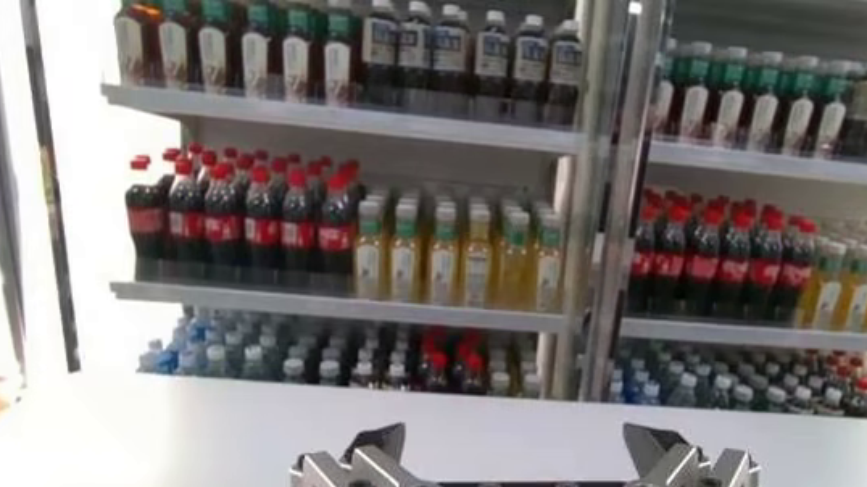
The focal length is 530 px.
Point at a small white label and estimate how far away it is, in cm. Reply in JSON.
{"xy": [253, 42], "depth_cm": 95.2}
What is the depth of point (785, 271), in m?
1.130
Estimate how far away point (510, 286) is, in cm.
109.4
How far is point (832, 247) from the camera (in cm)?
113.3
